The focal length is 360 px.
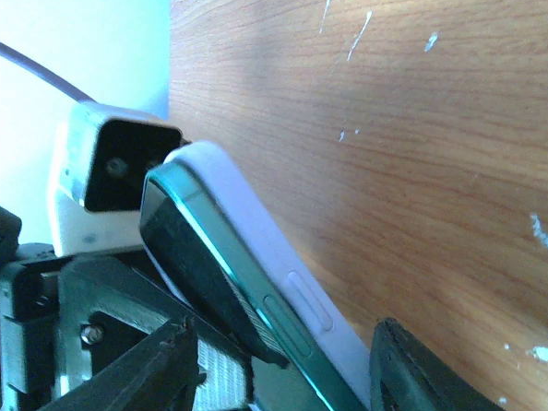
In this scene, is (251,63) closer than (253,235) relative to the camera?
No

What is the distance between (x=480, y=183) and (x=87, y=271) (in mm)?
136

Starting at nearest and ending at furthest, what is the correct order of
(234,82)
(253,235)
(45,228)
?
(253,235), (234,82), (45,228)

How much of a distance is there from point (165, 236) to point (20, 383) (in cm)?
8.4

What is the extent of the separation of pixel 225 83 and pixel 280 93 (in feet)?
0.307

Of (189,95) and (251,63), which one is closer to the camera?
(251,63)

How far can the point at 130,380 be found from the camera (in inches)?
2.43

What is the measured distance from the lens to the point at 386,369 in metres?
0.079

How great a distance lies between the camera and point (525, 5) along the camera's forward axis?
0.298ft

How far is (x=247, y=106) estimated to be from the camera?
25.0 cm

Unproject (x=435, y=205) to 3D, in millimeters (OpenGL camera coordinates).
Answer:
(54, 0, -119)

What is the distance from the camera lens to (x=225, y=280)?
9.9 cm

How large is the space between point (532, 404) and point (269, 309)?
0.076 metres

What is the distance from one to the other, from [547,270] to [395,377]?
52mm

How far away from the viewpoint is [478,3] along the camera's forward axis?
0.333 feet

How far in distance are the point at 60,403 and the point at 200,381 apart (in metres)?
0.063

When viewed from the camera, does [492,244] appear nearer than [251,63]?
Yes

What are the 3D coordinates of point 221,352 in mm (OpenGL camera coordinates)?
(-16, -45, -110)

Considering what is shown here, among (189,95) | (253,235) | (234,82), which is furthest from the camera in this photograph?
(189,95)

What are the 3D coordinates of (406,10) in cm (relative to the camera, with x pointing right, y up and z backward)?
(4.6, 6.8, -12.4)

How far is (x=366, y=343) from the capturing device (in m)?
0.156

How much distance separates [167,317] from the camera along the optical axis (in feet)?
0.394

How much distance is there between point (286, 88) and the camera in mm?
201
